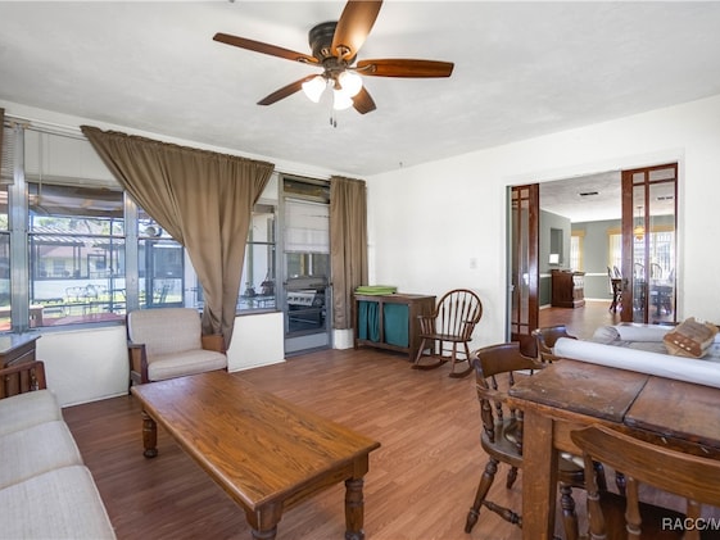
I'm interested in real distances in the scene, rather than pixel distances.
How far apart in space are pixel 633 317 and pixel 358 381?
9.14ft

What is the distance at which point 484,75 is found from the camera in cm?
263

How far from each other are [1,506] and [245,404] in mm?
1017

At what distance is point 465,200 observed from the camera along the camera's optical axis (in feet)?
15.1

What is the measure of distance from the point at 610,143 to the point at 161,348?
4.62 m

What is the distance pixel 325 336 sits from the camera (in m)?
5.22

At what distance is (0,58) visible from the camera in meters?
2.26

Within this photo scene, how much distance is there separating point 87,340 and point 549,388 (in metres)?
3.64

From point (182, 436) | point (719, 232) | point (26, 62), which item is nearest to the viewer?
point (182, 436)

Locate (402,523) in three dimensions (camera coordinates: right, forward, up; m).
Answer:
(0.19, 1.71, -1.19)

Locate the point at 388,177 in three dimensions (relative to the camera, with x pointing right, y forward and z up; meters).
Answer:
(0.41, 5.42, 1.37)

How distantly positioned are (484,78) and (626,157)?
1.81 m

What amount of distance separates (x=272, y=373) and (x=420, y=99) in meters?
3.11

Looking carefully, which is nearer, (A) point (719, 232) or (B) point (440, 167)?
(A) point (719, 232)

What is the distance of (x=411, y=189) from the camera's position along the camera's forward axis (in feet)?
16.9

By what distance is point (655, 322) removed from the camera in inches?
139

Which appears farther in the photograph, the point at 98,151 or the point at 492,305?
the point at 492,305

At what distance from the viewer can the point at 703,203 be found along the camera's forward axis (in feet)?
10.3

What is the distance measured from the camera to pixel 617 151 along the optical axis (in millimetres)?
3545

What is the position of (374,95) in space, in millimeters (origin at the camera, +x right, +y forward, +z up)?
(105, 2901, 1384)

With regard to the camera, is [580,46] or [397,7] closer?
[397,7]

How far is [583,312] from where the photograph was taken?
8.62 metres

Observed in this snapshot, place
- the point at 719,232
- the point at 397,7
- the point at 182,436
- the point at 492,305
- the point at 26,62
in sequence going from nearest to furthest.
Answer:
the point at 182,436
the point at 397,7
the point at 26,62
the point at 719,232
the point at 492,305
